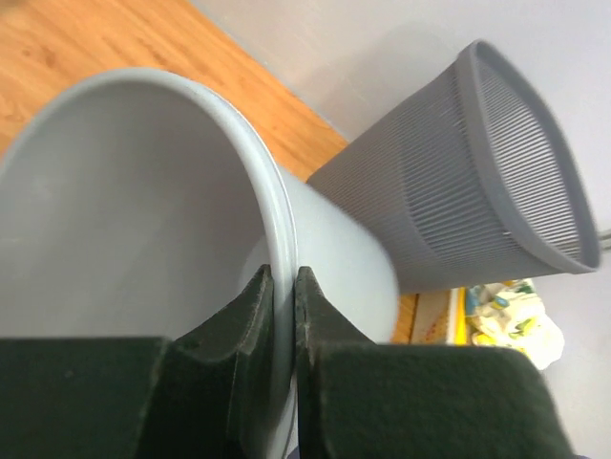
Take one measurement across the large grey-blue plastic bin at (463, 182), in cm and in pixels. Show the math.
Actual size ≈ 24.4 cm
Edges: (397, 107), (536, 276)
Size in pixels = √((536 − 397)² + (276 − 107)²) = 219 px
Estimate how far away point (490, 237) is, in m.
0.34
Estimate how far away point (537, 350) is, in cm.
61.0
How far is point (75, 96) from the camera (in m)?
0.18
